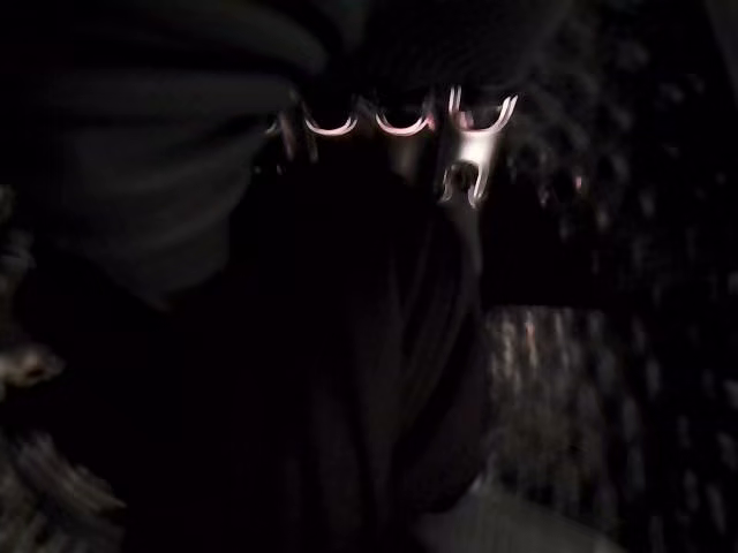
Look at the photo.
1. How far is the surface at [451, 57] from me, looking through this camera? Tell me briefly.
Estimated at 5.7 cm.
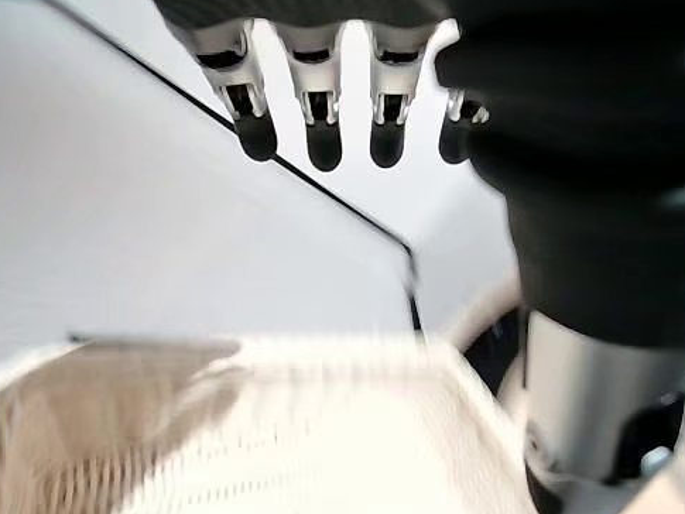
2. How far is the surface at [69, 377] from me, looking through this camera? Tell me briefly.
Estimated at 20.4 cm.
